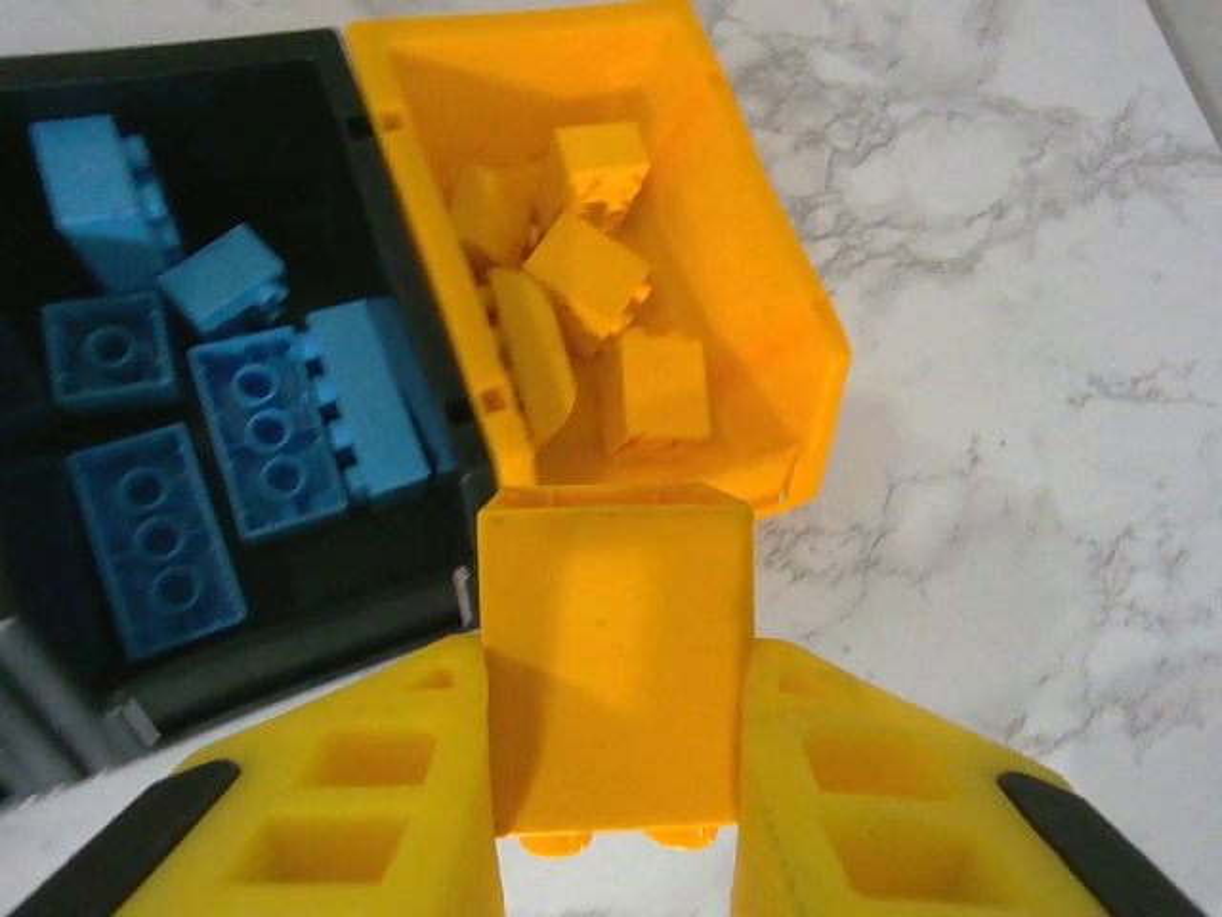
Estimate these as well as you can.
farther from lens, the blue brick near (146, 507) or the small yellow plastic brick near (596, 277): small yellow plastic brick
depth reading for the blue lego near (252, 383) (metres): 0.24
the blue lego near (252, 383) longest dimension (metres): 0.06
